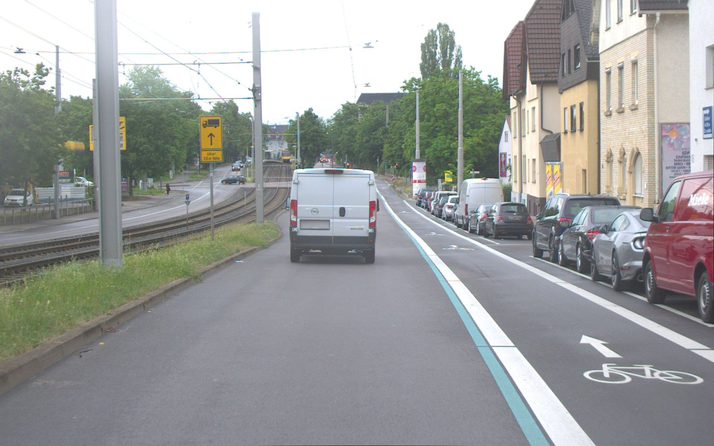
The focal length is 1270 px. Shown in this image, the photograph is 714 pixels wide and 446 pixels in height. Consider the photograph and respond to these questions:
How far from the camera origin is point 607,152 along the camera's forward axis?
57.3 meters

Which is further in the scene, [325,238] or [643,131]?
[643,131]

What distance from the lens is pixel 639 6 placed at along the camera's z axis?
4694 cm

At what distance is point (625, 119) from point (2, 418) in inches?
1743

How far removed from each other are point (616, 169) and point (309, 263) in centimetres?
2692

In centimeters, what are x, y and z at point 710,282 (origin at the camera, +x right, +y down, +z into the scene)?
(453, 81, 1619)

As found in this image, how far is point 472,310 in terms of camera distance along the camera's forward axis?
1751 centimetres

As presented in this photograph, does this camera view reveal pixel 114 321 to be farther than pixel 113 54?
No

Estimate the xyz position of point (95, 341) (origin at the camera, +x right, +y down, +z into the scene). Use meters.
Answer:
(-2.65, 1.25, 13.01)

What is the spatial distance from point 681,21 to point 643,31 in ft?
9.94

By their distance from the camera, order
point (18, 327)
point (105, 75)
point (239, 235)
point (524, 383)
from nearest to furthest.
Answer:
point (524, 383)
point (18, 327)
point (105, 75)
point (239, 235)

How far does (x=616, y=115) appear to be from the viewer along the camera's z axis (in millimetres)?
53016

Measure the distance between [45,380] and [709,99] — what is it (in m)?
29.0

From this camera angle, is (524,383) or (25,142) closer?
(524,383)

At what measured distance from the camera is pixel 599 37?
177 feet

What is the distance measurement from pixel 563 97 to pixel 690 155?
3275 cm

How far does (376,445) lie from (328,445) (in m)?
0.33

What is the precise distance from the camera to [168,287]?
19151mm

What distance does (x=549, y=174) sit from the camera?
76652 millimetres

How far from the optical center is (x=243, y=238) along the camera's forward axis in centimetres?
3621

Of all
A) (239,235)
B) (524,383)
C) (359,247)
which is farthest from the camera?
(239,235)

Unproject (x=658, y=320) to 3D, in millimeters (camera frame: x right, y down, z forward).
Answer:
(3816, 1283, 16032)

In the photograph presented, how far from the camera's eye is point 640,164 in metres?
47.5
